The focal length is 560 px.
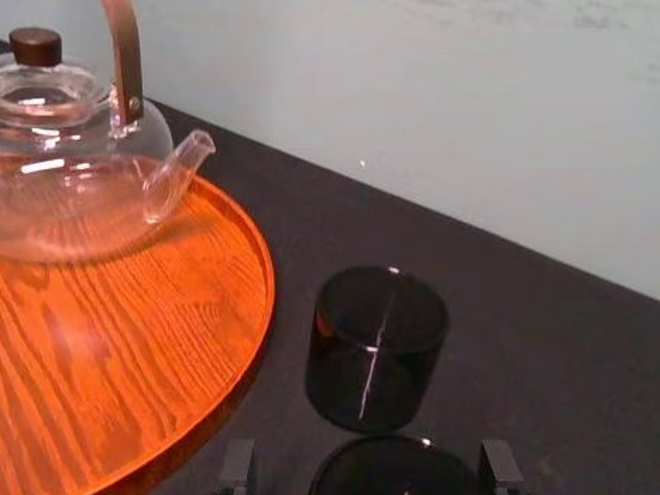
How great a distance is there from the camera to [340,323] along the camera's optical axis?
0.999 feet

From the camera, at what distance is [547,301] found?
38.5cm

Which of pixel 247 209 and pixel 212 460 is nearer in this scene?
pixel 212 460

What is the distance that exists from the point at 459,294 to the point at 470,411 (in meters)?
0.10

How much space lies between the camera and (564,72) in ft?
1.27

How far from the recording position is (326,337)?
0.26m

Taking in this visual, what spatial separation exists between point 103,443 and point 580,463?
23.2 centimetres

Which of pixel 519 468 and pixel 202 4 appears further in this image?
pixel 202 4

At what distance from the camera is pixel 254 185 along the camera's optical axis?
470 millimetres

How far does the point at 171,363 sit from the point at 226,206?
0.491 feet

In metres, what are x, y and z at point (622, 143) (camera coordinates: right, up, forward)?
(0.206, 0.073, 0.388)

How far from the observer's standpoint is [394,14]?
43.4 cm

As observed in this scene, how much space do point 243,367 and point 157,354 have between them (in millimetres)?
52

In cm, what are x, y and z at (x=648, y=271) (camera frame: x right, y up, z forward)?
(24.3, -1.8, 41.4)

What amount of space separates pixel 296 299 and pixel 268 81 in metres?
0.25

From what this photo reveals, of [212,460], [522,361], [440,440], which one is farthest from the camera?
[522,361]

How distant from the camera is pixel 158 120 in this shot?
0.37 metres

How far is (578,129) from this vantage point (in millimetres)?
399

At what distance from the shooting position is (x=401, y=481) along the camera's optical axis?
21.9 cm

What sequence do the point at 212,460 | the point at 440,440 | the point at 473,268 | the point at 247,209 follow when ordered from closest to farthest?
the point at 212,460 → the point at 440,440 → the point at 473,268 → the point at 247,209

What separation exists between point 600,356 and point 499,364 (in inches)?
2.83

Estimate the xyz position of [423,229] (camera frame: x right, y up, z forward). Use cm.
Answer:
(7.5, 1.4, 44.5)

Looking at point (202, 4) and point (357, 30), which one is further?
point (202, 4)
